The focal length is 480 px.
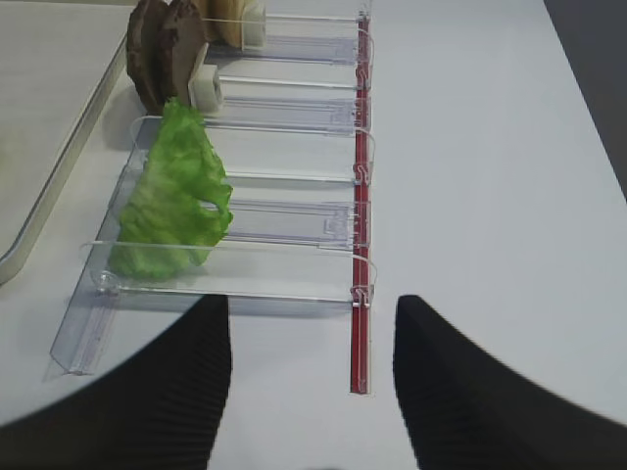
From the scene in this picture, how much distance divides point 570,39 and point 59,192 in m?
0.514

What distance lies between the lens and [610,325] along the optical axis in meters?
0.307

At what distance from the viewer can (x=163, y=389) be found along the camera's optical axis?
0.244 feet

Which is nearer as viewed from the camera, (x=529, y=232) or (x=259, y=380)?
(x=259, y=380)

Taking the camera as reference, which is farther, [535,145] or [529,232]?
[535,145]

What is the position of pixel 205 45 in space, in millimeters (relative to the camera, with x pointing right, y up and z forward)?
(-90, 141, 389)

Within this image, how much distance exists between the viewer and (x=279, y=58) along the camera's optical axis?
0.471m

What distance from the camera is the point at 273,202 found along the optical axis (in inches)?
14.28

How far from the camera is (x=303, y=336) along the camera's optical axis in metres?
0.298

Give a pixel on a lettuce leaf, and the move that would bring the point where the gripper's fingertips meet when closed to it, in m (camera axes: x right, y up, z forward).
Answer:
(171, 201), offset (-0.087, 0.037, 0.170)

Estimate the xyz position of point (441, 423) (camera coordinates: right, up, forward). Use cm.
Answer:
(2.2, -3.6, 8.5)

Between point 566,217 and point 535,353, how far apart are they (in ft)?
0.388

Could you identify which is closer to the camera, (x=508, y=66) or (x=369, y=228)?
(x=369, y=228)

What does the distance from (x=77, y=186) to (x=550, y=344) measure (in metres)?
0.350

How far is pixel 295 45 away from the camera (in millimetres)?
484

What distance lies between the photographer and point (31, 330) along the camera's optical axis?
11.74 inches

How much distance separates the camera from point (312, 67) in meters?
0.464

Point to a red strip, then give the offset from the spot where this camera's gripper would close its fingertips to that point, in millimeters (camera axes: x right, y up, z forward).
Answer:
(361, 334), offset (29, -46, 177)

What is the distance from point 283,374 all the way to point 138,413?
226 millimetres
